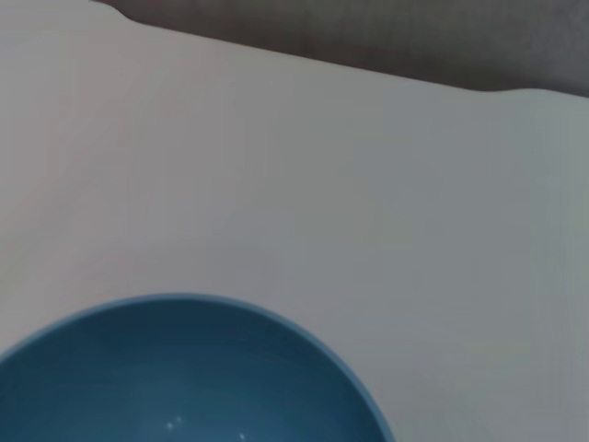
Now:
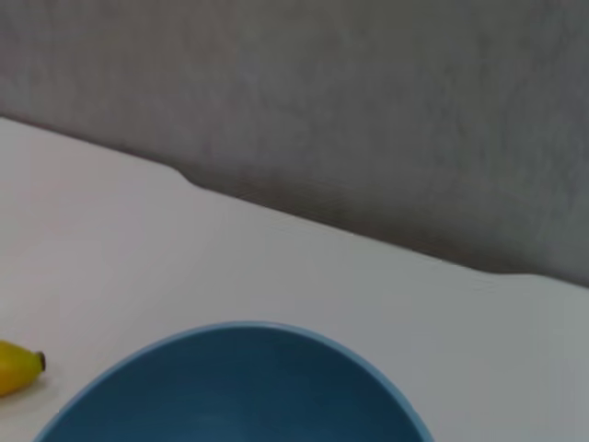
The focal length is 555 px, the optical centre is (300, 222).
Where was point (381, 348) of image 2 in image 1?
[360, 184]
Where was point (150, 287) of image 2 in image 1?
[87, 139]
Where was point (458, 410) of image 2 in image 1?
[449, 242]
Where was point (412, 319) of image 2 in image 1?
[395, 150]
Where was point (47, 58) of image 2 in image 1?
out of view
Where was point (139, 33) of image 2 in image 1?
out of view
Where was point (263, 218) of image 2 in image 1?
[218, 52]
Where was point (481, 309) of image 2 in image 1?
[473, 133]
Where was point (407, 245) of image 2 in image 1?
[387, 70]
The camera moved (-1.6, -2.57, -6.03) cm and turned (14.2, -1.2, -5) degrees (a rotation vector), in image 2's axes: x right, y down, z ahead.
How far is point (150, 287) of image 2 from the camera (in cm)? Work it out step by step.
Same point in image 1: (87, 139)
Lens distortion: small
With the camera's turn undone = (87, 139) rotated by (-14.2, 1.2, 5) degrees = (104, 260)
Parallax in x = 104 - 150 = -46 px
Pixels from centre = 104 - 300 = -196 px
Depth = (focal length × move right - pixels from centre × move ahead) / parallax = (555 × (-1.6) - (-196) × (-6.03)) / (-46) = (-888 - 1181.88) / (-46) = -2069.88 / (-46) = 45.0 cm
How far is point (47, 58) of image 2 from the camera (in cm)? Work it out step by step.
Same point in image 1: out of view, so can't triangulate
Depth ≈ 64.4 cm
